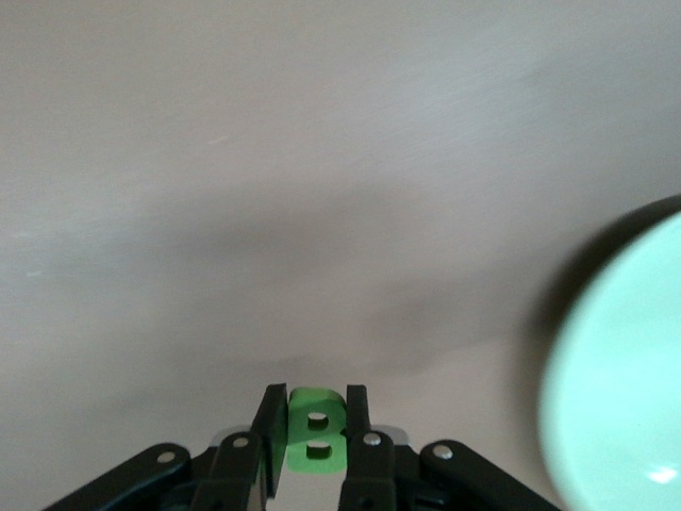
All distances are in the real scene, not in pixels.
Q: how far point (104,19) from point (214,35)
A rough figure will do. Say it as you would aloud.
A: five centimetres
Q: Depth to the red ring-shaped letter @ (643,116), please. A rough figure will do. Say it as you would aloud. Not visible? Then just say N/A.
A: N/A
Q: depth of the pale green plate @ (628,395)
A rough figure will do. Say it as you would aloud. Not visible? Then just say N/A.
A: twenty-one centimetres
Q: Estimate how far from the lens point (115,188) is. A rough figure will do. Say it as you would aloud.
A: twenty centimetres
